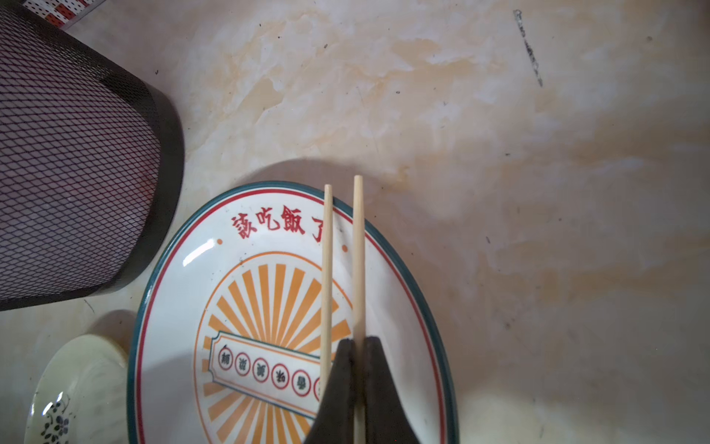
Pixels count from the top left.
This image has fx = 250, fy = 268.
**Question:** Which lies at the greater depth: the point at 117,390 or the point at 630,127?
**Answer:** I think the point at 117,390.

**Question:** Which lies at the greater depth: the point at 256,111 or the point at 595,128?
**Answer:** I think the point at 256,111.

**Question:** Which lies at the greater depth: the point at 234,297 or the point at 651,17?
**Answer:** I think the point at 234,297.

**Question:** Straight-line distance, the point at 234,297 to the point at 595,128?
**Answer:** Straight line: 211 millimetres.

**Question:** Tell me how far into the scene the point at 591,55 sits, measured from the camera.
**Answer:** 113 millimetres, roughly.

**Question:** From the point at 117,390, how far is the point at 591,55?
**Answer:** They're about 363 millimetres apart.

